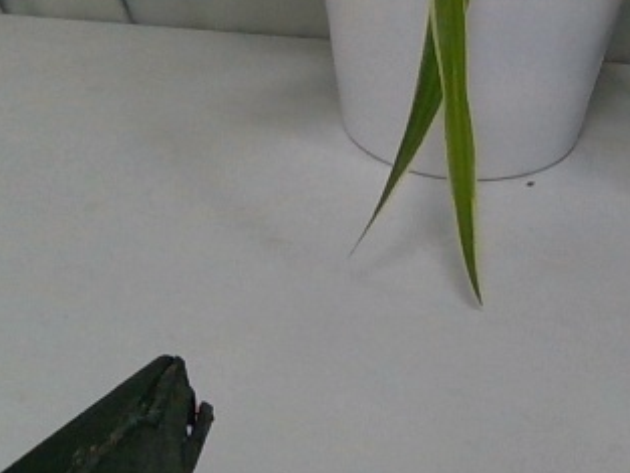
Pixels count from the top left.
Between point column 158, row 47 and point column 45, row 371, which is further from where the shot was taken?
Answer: point column 158, row 47
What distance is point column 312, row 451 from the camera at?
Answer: 0.27m
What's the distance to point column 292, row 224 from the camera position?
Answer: 0.38m
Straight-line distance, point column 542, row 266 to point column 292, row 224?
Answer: 0.12m
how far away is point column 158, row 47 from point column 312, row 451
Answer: 0.38m
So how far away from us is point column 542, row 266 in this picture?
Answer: 0.35m
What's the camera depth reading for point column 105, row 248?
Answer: 0.37m
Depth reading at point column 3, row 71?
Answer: 0.54m
